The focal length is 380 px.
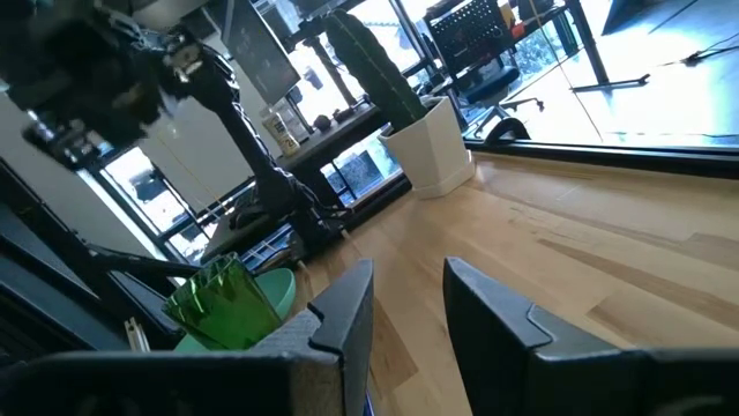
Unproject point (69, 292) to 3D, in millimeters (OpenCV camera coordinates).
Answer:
(-554, 150, 674)

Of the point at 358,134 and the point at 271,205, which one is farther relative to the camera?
the point at 358,134

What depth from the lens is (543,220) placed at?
437 millimetres

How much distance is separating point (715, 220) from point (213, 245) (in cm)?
117.3

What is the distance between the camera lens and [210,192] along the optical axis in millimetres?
3046

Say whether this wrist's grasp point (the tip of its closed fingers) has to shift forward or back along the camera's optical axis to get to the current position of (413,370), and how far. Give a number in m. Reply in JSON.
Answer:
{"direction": "forward", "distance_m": 0.240}

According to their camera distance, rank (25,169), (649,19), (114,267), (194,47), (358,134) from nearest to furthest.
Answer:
(194,47) → (114,267) → (358,134) → (25,169) → (649,19)

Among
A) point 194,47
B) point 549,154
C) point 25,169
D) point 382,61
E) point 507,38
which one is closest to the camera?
point 194,47

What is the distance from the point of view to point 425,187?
0.681 m

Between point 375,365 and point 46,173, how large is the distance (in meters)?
3.461

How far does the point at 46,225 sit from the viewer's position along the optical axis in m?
0.614

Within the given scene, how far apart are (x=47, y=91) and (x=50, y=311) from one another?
1.492 ft

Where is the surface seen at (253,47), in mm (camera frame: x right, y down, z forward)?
(-445, -590, 1364)

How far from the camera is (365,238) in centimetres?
70.0

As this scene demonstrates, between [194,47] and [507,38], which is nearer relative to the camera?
[194,47]

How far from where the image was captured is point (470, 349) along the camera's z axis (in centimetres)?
8.4

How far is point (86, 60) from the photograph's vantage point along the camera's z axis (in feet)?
1.140

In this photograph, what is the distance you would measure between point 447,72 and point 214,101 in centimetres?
200.7

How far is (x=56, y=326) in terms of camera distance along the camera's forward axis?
0.602 meters

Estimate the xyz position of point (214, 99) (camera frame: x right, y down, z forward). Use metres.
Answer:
(-0.296, -0.201, 0.686)

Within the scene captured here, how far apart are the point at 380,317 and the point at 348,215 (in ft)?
1.219

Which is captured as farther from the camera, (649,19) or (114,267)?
(649,19)

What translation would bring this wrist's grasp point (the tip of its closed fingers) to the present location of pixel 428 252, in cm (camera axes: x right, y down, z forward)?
(6.4, 4.1, 41.5)

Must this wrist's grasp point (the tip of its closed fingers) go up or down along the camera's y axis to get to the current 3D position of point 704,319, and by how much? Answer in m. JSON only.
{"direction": "down", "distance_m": 0.053}

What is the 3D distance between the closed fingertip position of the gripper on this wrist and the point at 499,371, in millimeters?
42

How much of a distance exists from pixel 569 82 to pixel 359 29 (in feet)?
11.276

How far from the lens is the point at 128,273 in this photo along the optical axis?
710 millimetres
